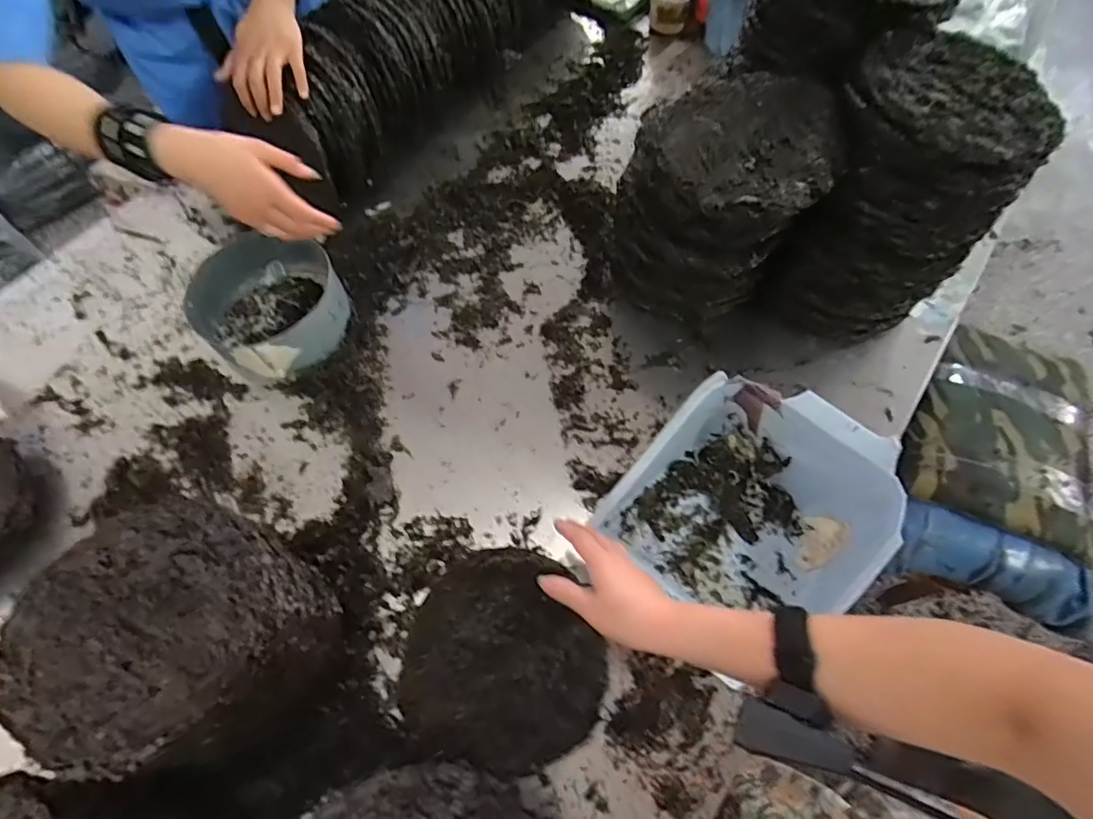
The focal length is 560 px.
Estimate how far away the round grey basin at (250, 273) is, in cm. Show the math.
Endpoints: (183, 307), (351, 307)
Actual size ≈ 23.3 cm
Apparent size = 351 − 183 = 168 px
Distance from the camera = focal length × actual size / apparent size = 560 × 23.3 / 168 = 77.7 cm
